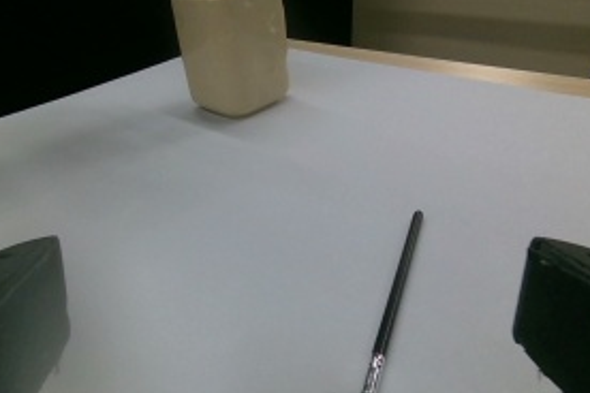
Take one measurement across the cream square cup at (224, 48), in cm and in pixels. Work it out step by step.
Physical span ≈ 9.8 cm
Edge pixels: (181, 53), (285, 42)
Span in the image = √((285 − 181)² + (53 − 42)²) = 105 px
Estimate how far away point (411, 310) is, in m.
0.220
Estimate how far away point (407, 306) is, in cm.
22.3
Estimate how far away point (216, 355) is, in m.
0.216
